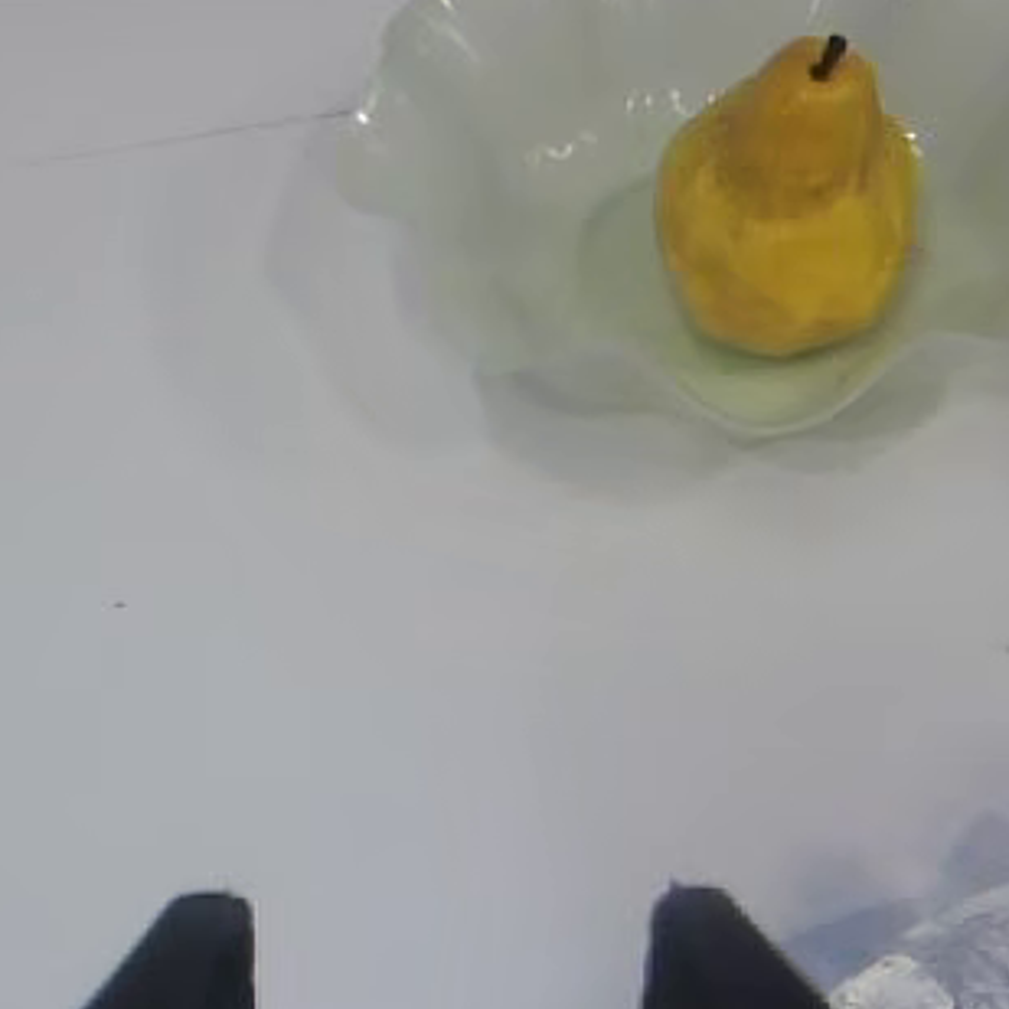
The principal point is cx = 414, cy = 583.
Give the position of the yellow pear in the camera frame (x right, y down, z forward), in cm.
[9.1, -9.9, 39.3]
